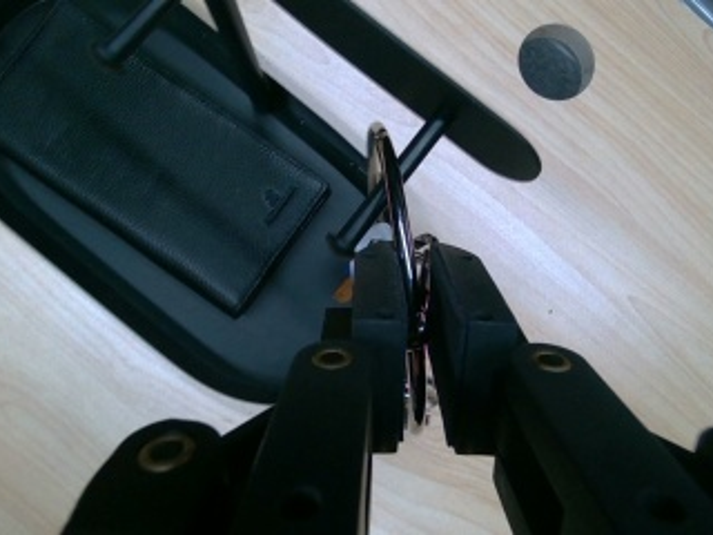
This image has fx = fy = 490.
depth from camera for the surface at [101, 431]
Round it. 29 cm
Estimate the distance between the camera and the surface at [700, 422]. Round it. 30 cm
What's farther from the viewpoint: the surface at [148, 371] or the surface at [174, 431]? the surface at [148, 371]
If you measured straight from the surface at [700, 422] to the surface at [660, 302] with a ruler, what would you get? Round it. 8 cm
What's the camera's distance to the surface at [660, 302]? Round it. 30 cm
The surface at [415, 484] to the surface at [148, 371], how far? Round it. 18 cm
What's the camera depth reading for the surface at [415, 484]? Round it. 29 cm
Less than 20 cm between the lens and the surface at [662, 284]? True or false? false
